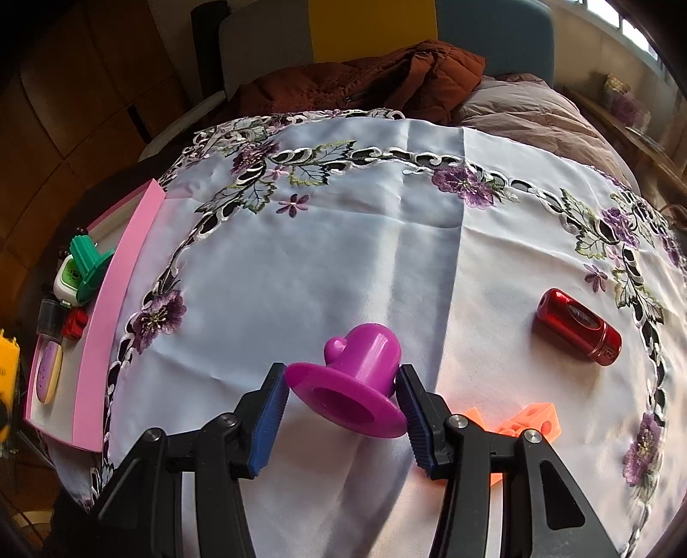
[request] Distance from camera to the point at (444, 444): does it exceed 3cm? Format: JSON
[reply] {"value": true}
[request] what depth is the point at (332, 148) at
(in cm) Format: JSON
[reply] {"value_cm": 24}
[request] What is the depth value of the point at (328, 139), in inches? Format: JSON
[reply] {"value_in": 10}
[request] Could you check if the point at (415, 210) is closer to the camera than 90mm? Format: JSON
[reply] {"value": false}
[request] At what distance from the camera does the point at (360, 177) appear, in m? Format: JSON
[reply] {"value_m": 0.21}
